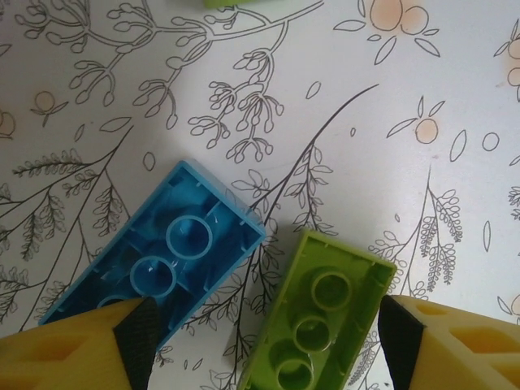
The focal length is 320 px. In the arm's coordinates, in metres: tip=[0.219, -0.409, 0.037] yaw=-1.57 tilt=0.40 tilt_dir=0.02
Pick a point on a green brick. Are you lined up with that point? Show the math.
Green brick: pixel (317, 327)
Where the gripper would land: (268, 291)
Error right in the image ≈ 0.016 m
Error up in the image ≈ -0.011 m
Image right, in the arm's axes = (cos(yaw), sin(yaw)) = (cos(-1.57), sin(-1.57)) = (0.001, -1.000)
Image up, in the arm's axes = (-sin(yaw), cos(yaw)) = (1.000, 0.001)
Move = error right × image right + error up × image up = 0.016 × (0.001, -1.000) + (-0.011) × (1.000, 0.001) = (-0.011, -0.016) m
Goal = tip + move = (0.219, -0.409) + (-0.011, -0.016) = (0.208, -0.425) m
Distance to move = √((-0.011)² + (-0.016)²) = 0.019 m
Lined up (within 0.02 m)? 0.019 < 0.02, so yes
